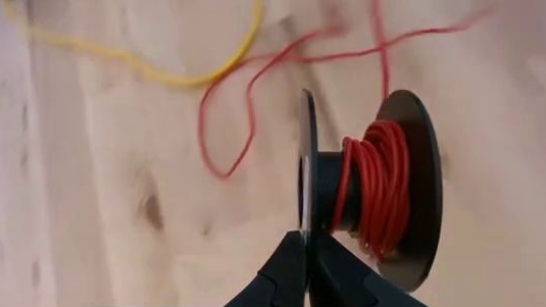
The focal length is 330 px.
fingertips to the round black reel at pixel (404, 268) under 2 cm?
No

